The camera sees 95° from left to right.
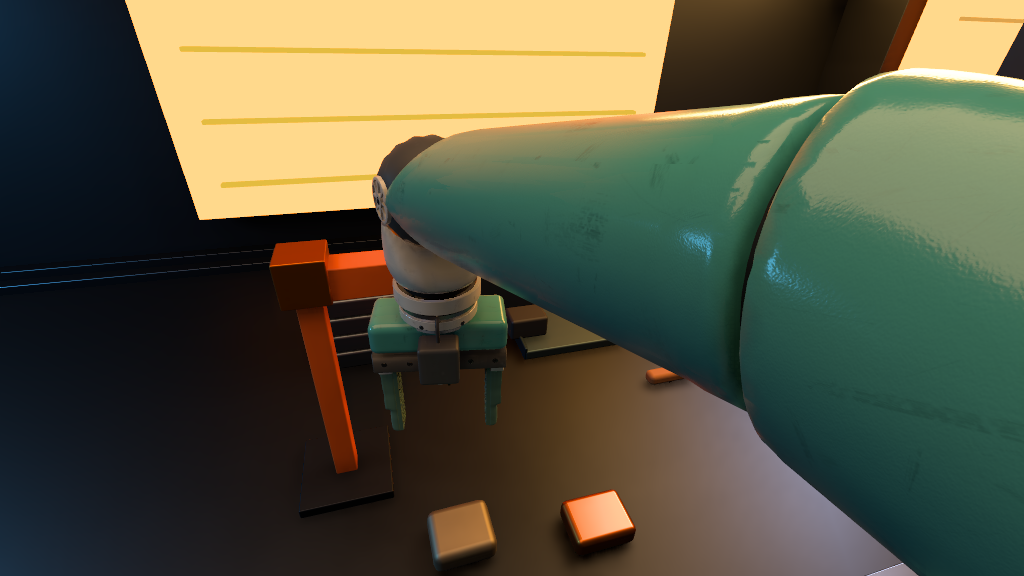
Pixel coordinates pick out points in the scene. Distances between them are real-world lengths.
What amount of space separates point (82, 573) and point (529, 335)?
693 mm

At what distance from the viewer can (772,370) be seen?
8.5cm

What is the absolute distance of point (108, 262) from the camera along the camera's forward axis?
106.8cm

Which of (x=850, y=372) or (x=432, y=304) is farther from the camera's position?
(x=432, y=304)

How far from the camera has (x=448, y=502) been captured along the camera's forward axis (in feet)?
2.099

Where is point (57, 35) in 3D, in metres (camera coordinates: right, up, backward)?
(-0.840, 0.467, -0.867)

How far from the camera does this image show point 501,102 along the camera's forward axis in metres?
1.094

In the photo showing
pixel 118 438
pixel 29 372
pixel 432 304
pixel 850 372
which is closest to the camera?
pixel 850 372

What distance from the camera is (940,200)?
0.224 ft

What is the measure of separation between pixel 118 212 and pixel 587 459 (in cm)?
113.0

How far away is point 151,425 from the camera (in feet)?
2.400

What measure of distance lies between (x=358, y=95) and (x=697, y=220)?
3.454 ft

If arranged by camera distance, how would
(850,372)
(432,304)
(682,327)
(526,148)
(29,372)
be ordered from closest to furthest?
(850,372) → (682,327) → (526,148) → (432,304) → (29,372)

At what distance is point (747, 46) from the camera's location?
1.257 meters

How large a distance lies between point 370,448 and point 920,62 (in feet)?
5.114

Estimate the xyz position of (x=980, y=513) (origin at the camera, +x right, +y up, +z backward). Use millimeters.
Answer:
(63, -30, -63)

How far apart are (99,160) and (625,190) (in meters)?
1.267

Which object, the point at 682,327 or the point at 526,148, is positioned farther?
the point at 526,148

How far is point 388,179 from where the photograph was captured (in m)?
0.306

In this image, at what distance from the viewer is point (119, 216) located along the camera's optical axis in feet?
3.442

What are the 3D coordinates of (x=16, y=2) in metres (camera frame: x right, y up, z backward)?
(-0.877, 0.505, -0.830)

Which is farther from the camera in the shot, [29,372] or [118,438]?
[29,372]

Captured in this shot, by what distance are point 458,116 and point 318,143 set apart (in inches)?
12.33
